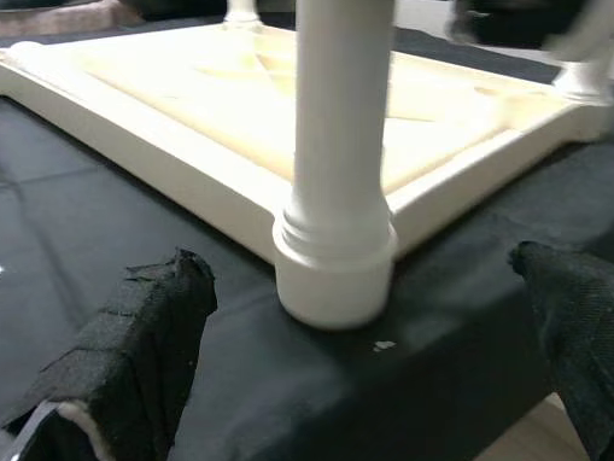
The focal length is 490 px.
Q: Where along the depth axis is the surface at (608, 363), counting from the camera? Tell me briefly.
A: The camera is 0.071 meters from the surface at (608, 363).
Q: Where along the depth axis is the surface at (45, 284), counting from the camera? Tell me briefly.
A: The camera is 0.247 meters from the surface at (45, 284).
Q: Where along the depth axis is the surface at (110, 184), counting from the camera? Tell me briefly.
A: The camera is 0.332 meters from the surface at (110, 184).
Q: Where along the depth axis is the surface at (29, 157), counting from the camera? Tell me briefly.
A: The camera is 0.368 meters from the surface at (29, 157).
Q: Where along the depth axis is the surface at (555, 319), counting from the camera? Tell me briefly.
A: The camera is 0.086 meters from the surface at (555, 319).
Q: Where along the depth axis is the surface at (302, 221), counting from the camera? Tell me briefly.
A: The camera is 0.190 meters from the surface at (302, 221).
